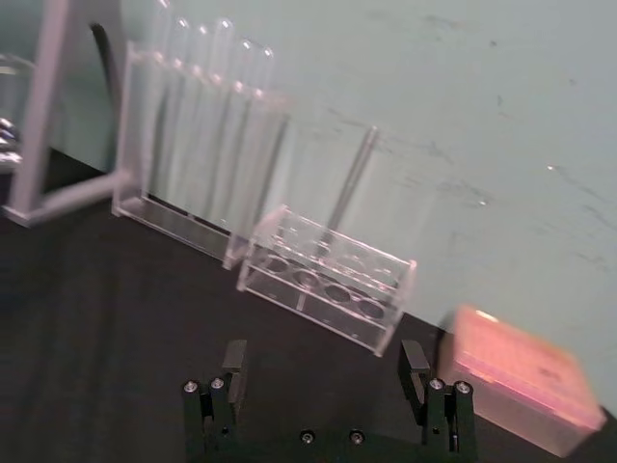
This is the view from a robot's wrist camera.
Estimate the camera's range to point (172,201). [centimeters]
49.5
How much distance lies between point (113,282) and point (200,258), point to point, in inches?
3.6
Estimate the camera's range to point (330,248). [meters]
0.432
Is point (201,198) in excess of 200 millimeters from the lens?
Yes
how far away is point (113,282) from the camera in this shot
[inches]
13.3
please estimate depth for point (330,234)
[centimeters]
43.0
